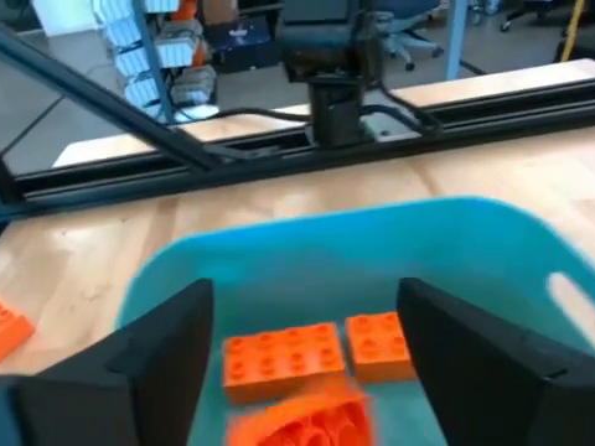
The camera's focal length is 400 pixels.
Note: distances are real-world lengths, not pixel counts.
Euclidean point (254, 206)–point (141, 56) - 219.5 cm.
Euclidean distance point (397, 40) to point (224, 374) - 349.0 cm.
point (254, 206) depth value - 36.5 cm.
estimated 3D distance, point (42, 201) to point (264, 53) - 330.9 cm.
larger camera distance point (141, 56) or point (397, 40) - Point (397, 40).
